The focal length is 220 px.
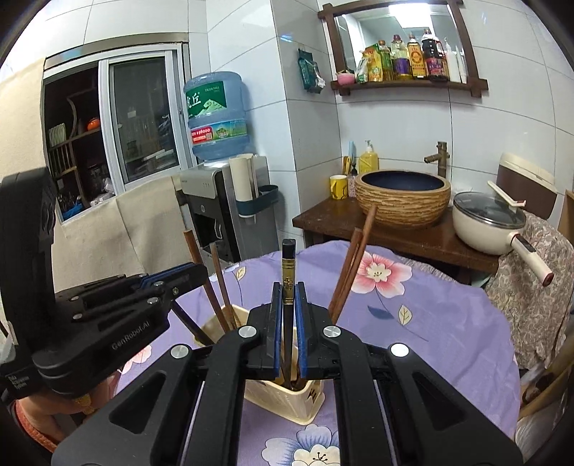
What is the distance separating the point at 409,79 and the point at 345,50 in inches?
16.23

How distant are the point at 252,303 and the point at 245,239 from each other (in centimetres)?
51.4

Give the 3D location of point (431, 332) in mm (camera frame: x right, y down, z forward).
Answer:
(264, 186, 309)

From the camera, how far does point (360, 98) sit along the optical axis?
0.918 metres

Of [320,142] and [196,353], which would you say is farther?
[320,142]

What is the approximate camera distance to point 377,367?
0.062 m

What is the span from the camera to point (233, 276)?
1.876 ft

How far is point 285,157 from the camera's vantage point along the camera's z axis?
2.902ft

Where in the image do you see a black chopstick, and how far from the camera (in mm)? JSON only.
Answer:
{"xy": [287, 261], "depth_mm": 119}

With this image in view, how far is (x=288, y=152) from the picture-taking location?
865mm

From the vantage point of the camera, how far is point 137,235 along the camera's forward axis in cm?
86.6

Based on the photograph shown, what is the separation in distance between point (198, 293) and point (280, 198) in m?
0.606

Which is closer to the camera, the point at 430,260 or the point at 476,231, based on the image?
the point at 476,231

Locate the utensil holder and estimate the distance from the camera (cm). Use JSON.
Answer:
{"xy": [287, 401], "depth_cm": 17.6}

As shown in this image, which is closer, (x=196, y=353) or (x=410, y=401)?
(x=410, y=401)

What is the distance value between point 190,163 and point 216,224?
391mm

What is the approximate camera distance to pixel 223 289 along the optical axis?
0.259 m

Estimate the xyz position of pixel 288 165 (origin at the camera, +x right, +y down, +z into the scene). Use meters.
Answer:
(0.006, -0.274, 0.895)

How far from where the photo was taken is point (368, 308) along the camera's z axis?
1.343ft
